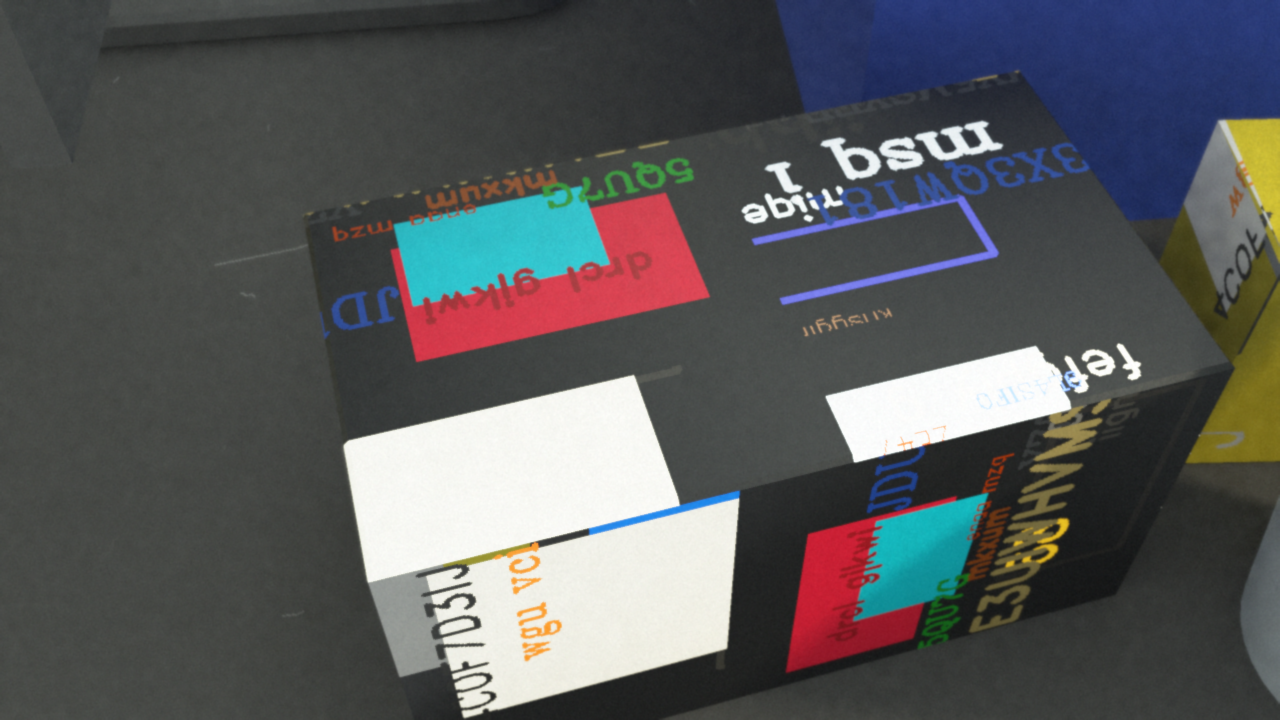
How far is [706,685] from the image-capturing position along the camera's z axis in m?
0.228

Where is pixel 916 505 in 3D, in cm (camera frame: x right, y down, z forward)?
(4.1, 2.2, 20.0)

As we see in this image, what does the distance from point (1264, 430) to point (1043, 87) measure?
0.263ft

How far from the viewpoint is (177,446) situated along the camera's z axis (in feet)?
0.892

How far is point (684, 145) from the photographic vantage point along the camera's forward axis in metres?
0.226

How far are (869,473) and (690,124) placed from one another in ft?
0.529

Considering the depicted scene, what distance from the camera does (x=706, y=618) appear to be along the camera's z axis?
20.9 cm

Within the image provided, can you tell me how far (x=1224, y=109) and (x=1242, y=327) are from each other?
0.069 m

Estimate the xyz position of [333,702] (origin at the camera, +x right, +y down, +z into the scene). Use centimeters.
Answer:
(-5.4, 6.0, 23.7)

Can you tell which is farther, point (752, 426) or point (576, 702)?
point (576, 702)

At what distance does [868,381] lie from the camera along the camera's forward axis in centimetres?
19.4

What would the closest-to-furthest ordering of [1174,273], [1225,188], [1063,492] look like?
[1063,492], [1225,188], [1174,273]

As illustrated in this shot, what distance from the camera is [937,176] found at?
0.221m

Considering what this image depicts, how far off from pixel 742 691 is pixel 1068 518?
0.062 meters

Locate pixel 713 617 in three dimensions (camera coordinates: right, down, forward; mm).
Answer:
(11, 40, 210)

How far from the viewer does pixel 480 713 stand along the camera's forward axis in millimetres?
212

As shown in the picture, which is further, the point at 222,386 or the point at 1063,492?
the point at 222,386

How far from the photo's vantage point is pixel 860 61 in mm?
271

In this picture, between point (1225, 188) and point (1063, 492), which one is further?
point (1225, 188)

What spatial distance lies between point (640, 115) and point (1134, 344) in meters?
0.165

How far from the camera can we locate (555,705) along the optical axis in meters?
0.218

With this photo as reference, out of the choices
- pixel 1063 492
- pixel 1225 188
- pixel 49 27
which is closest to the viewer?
pixel 49 27

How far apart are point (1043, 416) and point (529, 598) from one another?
77 millimetres
